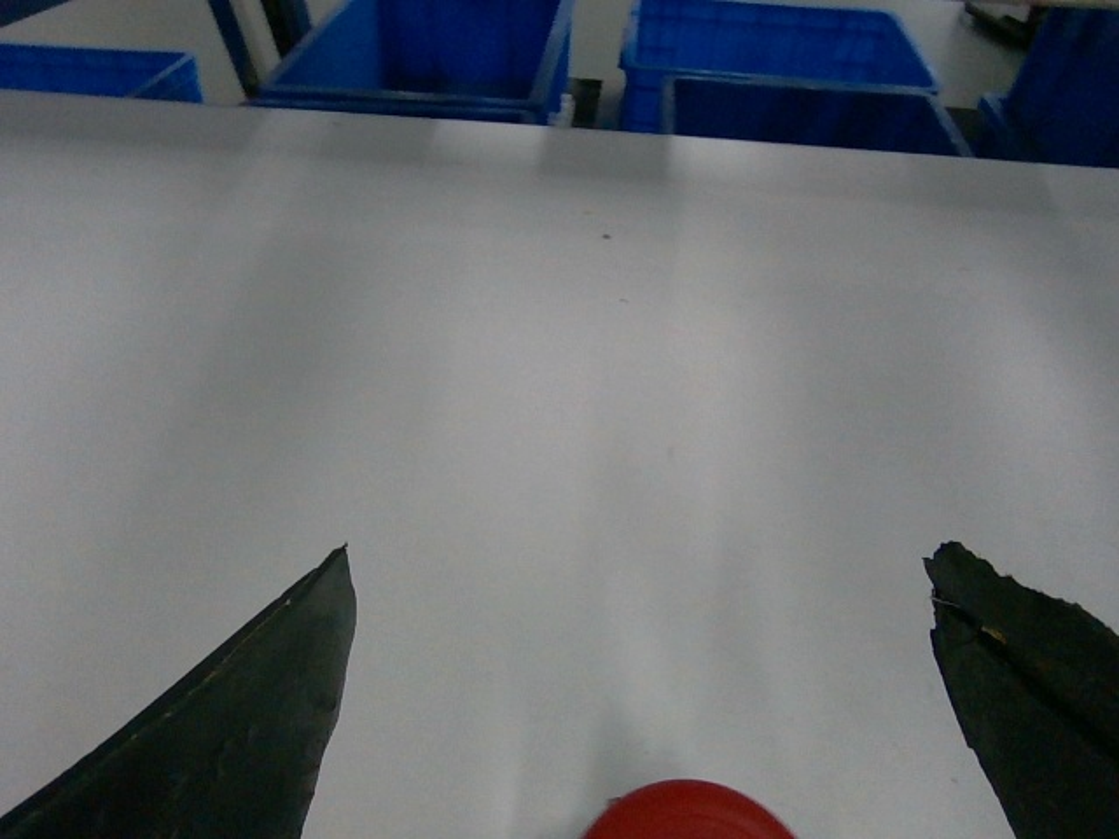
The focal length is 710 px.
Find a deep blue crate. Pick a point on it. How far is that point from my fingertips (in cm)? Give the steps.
Where the fingertips would meet: at (638, 592), depth: about 10.0 cm
Deep blue crate: at (721, 39), depth: about 111.1 cm
Ahead = object depth - fingertip depth = 111.1 - 10.0 = 101.1 cm
Right of the fingertips: about 21.9 cm
Down from the fingertips: about -64.6 cm
Distance = sqrt(ahead^2 + right^2 + down^2) = sqrt(101.1^2 + 21.9^2 + (-64.6)^2) = 122.0 cm
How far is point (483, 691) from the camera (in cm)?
17.9
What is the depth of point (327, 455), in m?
0.22
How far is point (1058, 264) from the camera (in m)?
0.27
